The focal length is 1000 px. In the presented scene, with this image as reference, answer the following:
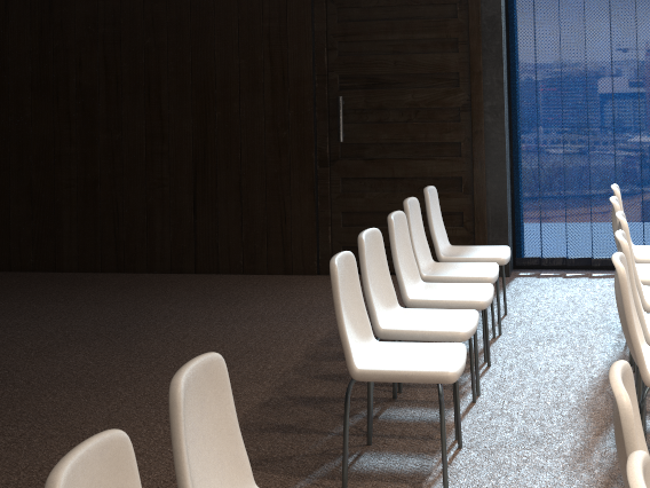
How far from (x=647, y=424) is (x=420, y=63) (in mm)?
3999

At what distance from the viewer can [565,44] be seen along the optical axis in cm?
792

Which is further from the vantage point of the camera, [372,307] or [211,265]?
[211,265]

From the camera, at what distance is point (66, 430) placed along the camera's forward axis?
5.25m

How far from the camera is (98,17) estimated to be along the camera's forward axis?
28.6 ft

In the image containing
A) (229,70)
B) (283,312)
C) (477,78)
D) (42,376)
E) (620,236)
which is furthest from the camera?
(229,70)

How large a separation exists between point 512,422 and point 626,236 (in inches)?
42.2

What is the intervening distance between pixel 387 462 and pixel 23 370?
2.62 meters

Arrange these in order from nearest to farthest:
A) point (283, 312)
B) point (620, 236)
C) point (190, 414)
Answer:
point (190, 414) → point (620, 236) → point (283, 312)

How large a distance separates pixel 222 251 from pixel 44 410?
335cm

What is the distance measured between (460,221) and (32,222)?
12.4 ft

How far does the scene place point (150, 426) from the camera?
17.1 ft

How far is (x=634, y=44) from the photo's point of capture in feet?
25.6

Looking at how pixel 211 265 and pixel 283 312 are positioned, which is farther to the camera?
pixel 211 265

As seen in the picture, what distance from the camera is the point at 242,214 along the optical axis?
8.68m

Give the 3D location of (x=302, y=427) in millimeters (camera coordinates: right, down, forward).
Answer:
(-96, 847, 5089)

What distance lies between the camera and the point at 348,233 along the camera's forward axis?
334 inches

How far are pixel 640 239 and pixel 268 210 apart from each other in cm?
306

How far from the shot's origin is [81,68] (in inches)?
348

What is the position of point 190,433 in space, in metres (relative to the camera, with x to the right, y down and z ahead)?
(-0.36, 0.50, 2.93)

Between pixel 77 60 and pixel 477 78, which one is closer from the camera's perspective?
pixel 477 78

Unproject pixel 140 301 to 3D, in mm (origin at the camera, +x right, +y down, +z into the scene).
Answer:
(-1371, 403, 7919)

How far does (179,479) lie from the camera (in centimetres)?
278
